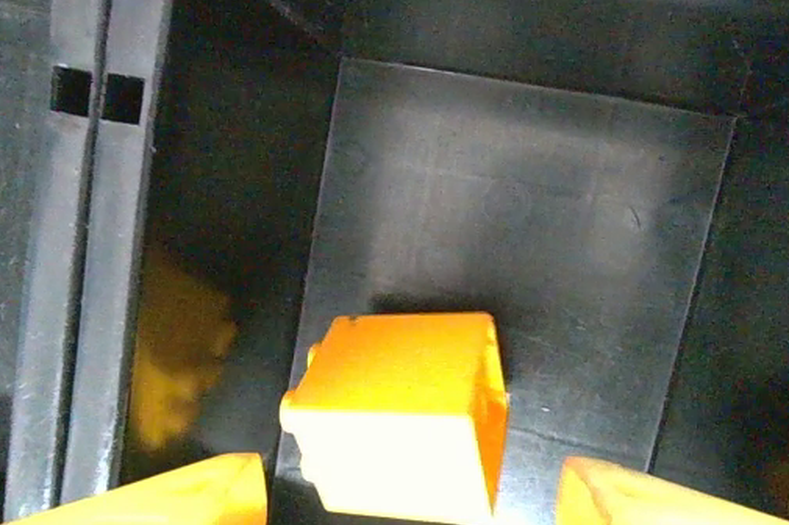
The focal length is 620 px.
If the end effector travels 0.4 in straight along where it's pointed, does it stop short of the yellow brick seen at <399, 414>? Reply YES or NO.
YES.

